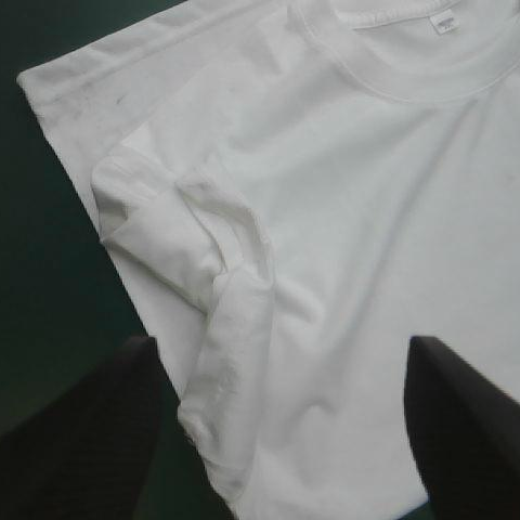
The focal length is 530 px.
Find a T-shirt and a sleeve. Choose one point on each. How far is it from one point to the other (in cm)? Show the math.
T-shirt: pixel (369, 179), depth ≈ 33.6 cm
Sleeve: pixel (172, 210), depth ≈ 30.7 cm
Offset in the image plane ≈ 12.0 cm
Depth offset = 33.6 - 30.7 = 2.9 cm
Distance = sqrt(offset in the image plane^2 + depth offset^2) = sqrt(12.0^2 + 2.9^2) = 12.3 cm
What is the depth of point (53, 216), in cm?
32.3
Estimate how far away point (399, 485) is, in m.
0.316
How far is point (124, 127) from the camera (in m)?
0.331
